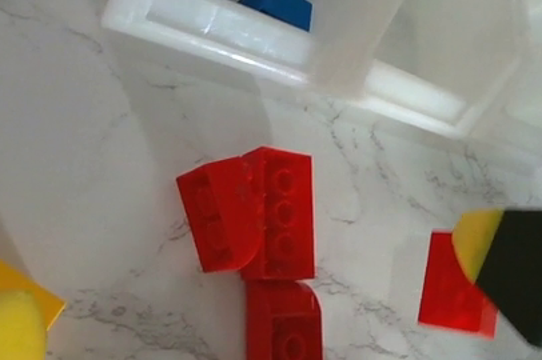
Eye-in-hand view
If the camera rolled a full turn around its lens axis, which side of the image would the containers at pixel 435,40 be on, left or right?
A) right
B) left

A)

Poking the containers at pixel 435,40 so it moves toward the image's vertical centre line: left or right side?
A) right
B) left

A)

